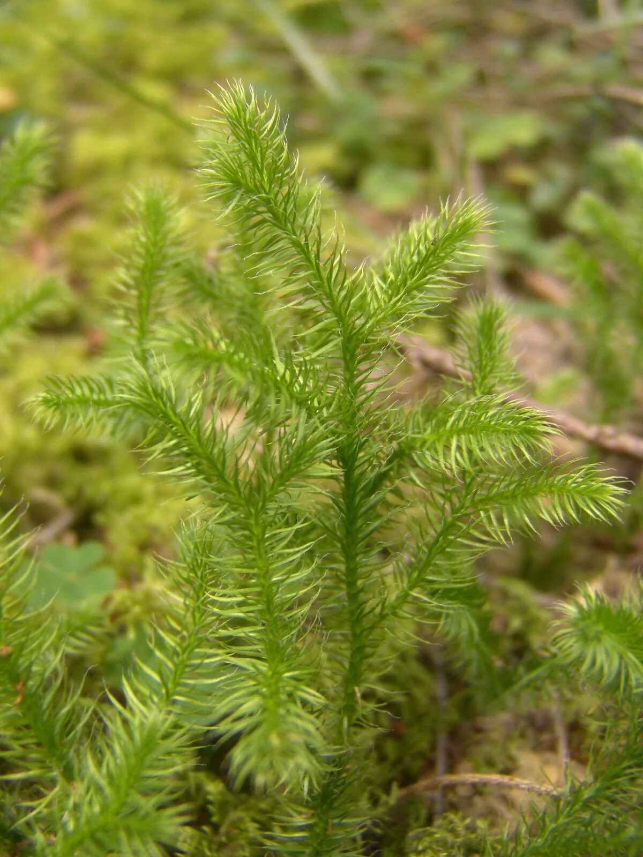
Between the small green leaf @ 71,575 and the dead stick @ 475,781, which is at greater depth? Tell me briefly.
Probably the small green leaf.
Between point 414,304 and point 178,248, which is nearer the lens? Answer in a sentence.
I'd say point 414,304.
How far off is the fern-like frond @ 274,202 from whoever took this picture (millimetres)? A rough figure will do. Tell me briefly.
About 123 millimeters.
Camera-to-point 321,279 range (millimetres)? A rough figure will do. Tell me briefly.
Estimated at 124 millimeters.
